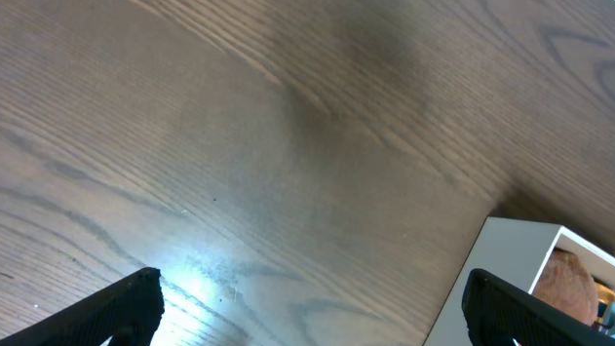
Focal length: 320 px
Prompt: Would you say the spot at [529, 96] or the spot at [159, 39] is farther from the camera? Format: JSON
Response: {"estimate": "spot at [529, 96]"}

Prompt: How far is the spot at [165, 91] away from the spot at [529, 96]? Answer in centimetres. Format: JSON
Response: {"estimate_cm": 45.4}

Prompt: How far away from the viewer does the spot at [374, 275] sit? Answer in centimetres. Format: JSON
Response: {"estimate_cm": 37.0}

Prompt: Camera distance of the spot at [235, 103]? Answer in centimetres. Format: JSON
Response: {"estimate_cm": 35.9}

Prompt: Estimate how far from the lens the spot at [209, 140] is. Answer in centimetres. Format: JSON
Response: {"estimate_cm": 35.3}

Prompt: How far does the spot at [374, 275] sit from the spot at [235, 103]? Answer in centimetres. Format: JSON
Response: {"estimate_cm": 25.5}

